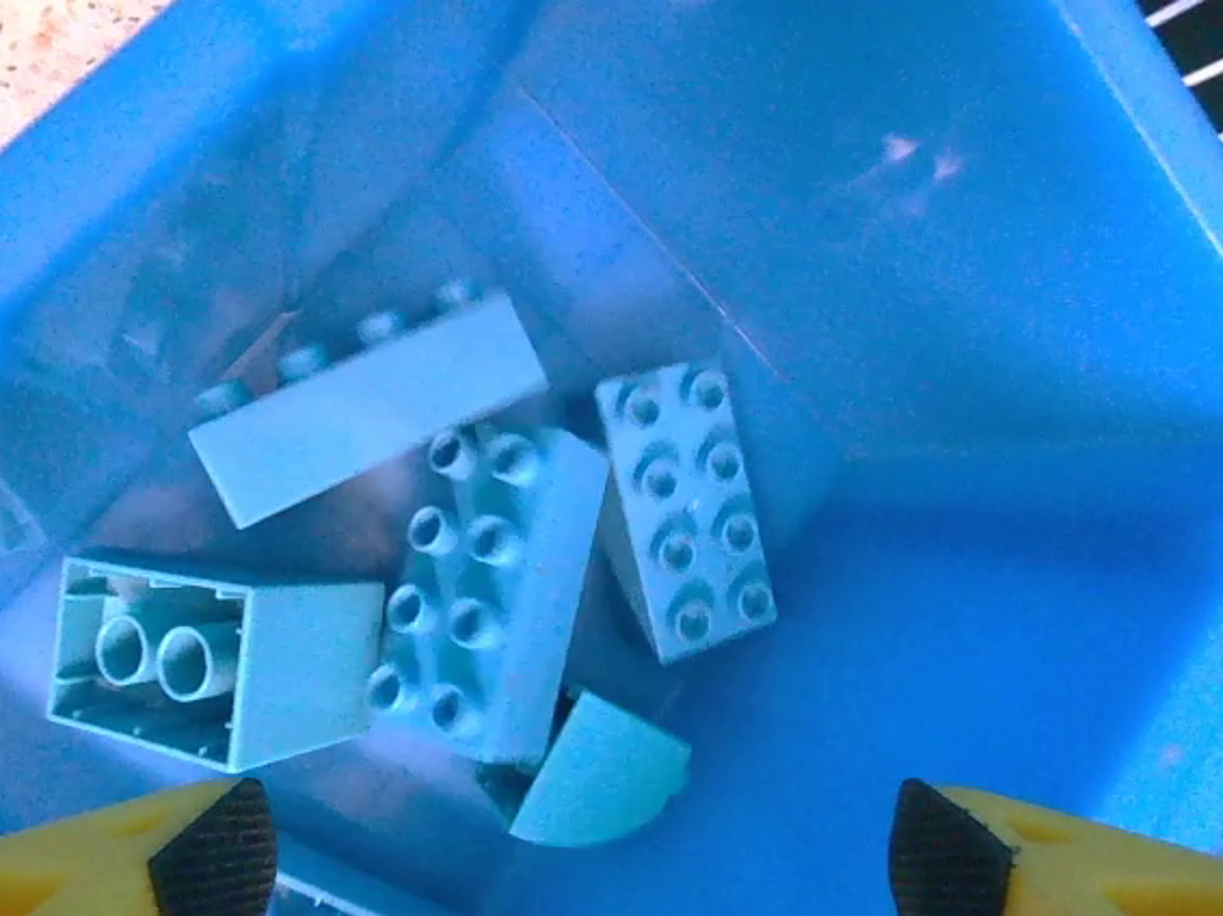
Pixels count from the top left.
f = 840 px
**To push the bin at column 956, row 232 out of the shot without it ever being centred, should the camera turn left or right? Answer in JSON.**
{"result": "left"}

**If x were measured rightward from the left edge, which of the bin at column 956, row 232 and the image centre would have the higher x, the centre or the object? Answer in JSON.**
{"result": "the object"}

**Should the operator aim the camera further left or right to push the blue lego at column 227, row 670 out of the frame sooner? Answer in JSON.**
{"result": "right"}

